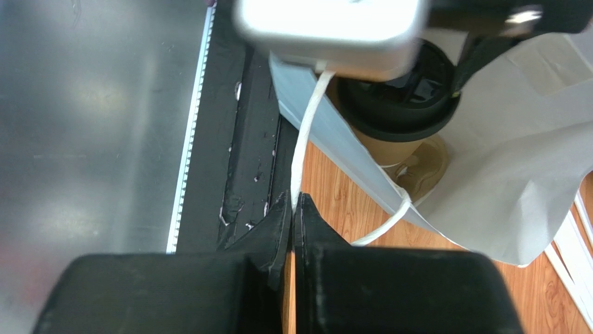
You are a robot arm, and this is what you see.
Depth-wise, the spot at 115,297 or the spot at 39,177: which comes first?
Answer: The spot at 115,297.
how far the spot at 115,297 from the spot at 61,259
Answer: Around 19.5 in.
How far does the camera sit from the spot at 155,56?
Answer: Around 17.4 in.
